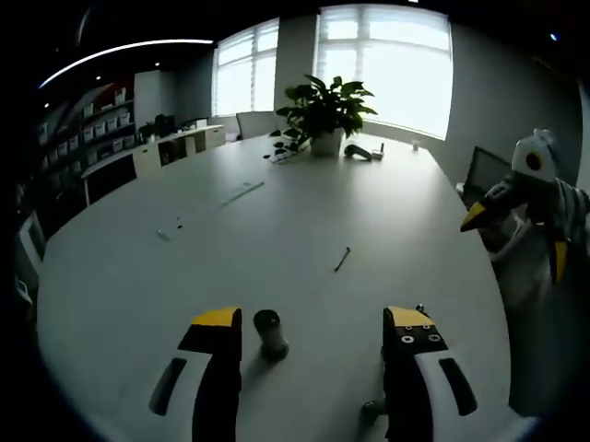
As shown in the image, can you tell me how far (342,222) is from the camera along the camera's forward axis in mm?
354

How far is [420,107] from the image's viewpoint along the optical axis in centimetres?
167.0

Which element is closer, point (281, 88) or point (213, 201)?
point (213, 201)

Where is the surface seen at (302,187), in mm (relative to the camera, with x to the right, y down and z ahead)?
(-15, -95, 482)

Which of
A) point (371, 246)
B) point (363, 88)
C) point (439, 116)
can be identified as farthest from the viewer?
point (439, 116)

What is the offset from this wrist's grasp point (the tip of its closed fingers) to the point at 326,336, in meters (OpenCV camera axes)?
(0.014, 0.054, 0.058)

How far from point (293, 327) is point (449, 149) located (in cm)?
244.4

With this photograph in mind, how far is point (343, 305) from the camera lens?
0.208m

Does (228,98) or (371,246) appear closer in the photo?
(371,246)

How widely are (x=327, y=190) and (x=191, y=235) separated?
12.78 inches

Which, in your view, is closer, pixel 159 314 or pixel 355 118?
pixel 159 314

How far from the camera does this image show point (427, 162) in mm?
965

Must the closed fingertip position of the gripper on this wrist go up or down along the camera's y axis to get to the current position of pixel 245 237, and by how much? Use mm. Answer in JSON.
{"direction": "up", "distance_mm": 39}

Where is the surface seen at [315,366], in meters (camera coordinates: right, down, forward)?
(0.006, 0.131, 0.146)

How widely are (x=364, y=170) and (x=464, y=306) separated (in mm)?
545

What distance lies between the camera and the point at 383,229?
1.120 ft

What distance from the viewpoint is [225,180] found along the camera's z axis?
0.507 meters

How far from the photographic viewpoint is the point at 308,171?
59.0 cm

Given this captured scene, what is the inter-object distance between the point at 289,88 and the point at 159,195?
0.636 meters

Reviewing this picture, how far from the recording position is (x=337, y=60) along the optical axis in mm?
1817

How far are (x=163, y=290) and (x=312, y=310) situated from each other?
19.7 cm

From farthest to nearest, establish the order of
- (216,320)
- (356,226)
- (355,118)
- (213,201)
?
(355,118) → (213,201) → (356,226) → (216,320)

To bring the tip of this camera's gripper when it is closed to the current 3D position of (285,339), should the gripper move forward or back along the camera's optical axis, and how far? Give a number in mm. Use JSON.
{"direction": "forward", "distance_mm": 54}

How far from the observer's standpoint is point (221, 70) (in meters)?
2.649

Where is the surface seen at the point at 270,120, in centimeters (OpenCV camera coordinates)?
(-35.2, -96.3, 157.5)

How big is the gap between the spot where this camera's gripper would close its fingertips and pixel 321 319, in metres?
0.087

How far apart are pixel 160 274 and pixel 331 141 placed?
29.30 inches
